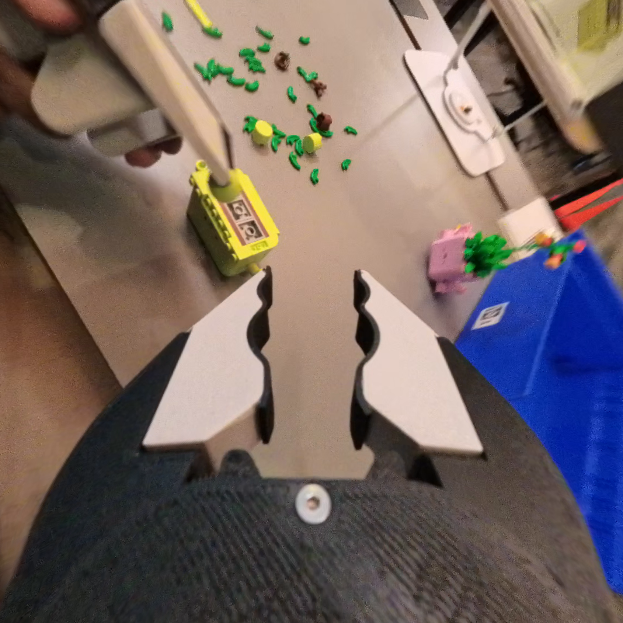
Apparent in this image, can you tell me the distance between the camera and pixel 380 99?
0.39 metres

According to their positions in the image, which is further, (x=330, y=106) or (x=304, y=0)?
(x=304, y=0)

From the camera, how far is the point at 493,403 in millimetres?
72

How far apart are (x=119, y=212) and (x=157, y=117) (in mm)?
85

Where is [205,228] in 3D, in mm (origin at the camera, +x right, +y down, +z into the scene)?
(-75, -59, 209)

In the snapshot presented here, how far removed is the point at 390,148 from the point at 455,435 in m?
0.39

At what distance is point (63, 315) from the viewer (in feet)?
0.63

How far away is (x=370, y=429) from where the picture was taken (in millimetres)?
74

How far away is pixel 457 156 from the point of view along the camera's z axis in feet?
1.49

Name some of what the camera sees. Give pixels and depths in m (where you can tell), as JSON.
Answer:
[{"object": "cable", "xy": [470, 39]}, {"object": "blue bin", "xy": [573, 366], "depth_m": 0.439}]

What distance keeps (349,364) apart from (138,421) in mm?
210

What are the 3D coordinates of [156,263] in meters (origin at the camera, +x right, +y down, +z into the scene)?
(-0.106, -0.034, 0.204)

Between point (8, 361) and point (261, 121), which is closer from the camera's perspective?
point (8, 361)

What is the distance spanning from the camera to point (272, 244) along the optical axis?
0.21 metres

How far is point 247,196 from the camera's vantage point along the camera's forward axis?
205 millimetres

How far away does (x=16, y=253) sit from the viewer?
0.612 feet

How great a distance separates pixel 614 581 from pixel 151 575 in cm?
39.4
